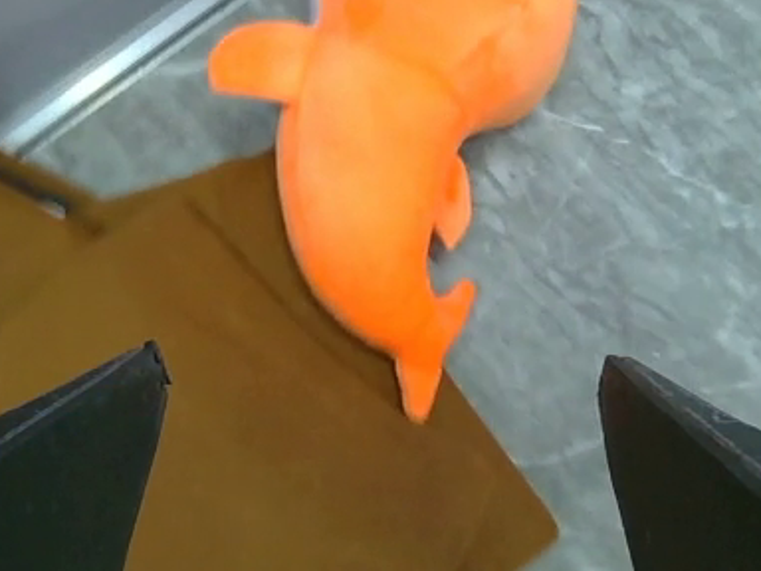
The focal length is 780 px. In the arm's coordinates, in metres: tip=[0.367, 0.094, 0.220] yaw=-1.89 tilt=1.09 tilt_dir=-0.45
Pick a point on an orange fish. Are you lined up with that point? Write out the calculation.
Orange fish: pixel (434, 44)
Spot straight below the gripper: (305, 397)
Error right in the image ~ 0.040 m
Error up in the image ~ 0.129 m
Image right, in the arm's axes = (cos(yaw), sin(yaw)) = (cos(-1.89), sin(-1.89)) = (-0.314, -0.949)
Image up, in the arm's axes = (-sin(yaw), cos(yaw)) = (0.949, -0.314)
Move = error right * image right + error up * image up = 0.040 * (-0.314, -0.949) + 0.129 * (0.949, -0.314) = (0.110, -0.078) m
New position = tip + move = (0.367, 0.094) + (0.110, -0.078) = (0.477, 0.016) m
Distance to move = sqrt(0.110**2 + (-0.078)**2) = 0.135 m
Lined up (within 0.02 m)? 0.135 >= 0.02, so no
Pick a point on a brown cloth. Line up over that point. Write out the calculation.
Brown cloth: pixel (320, 532)
Spot straight below the gripper: (305, 397)
Error right in the image ~ 0.006 m
Error up in the image ~ -0.047 m
Image right, in the arm's axes = (cos(yaw), sin(yaw)) = (cos(-1.89), sin(-1.89)) = (-0.314, -0.949)
Image up, in the arm's axes = (-sin(yaw), cos(yaw)) = (0.949, -0.314)
Move = error right * image right + error up * image up = 0.006 * (-0.314, -0.949) + (-0.047) * (0.949, -0.314) = (-0.046, 0.009) m
New position = tip + move = (0.367, 0.094) + (-0.046, 0.009) = (0.321, 0.103) m
Distance to move = sqrt((-0.046)**2 + 0.009**2) = 0.047 m
Lined up before the move (within 0.02 m)? 0.047 >= 0.02, so no
